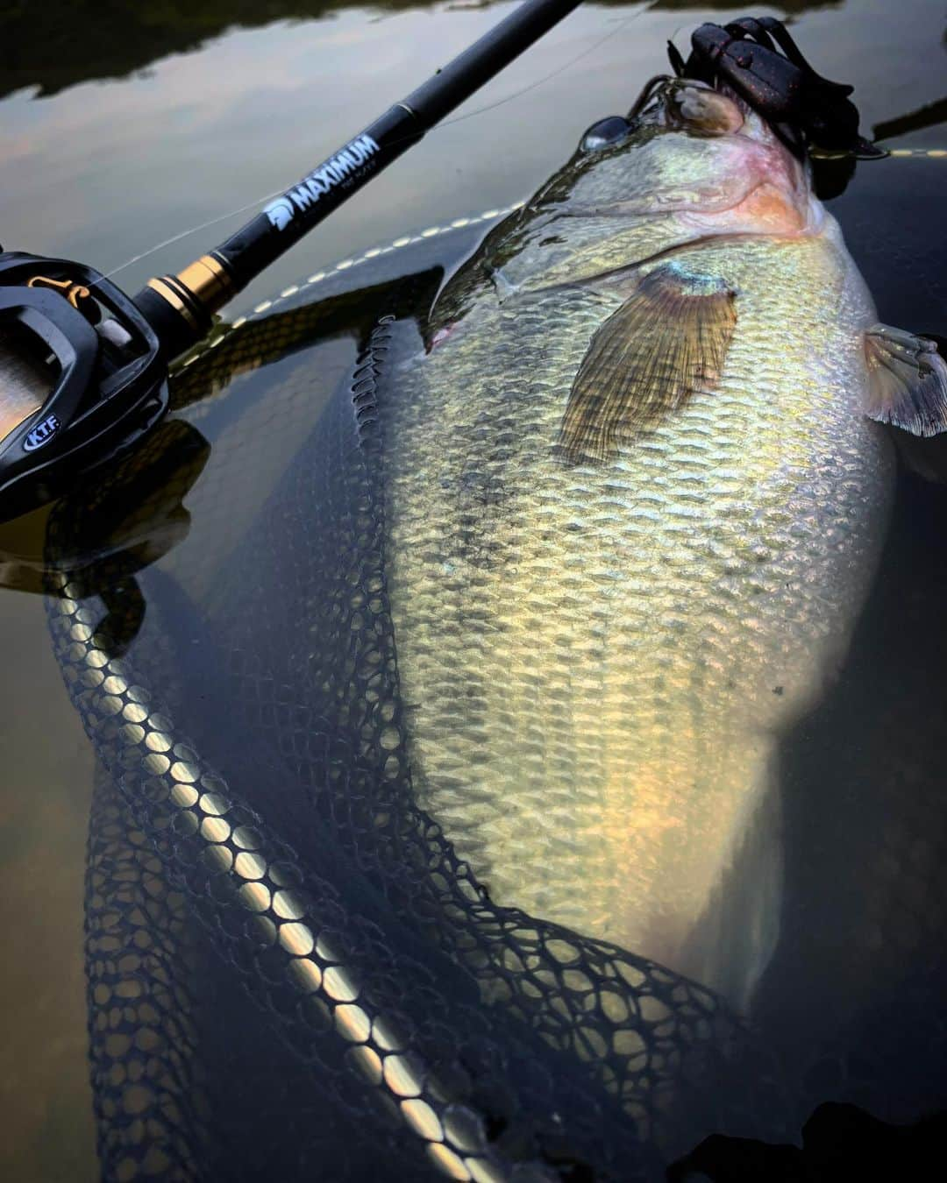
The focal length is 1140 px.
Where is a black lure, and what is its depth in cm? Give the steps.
Location: (777, 85)
Edge pixels: (696, 31), (886, 154)
Span in the image = sqrt((886 - 696)**2 + (154 - 31)**2) = 226 px
Actual span ~ 7.5 cm
Distance from the camera = focal length * actual span / span in the image = 1140 * 7.5 / 226 = 37.8 cm
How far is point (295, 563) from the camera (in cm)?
29.4
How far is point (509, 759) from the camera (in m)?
0.255
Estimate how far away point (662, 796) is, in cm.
25.4
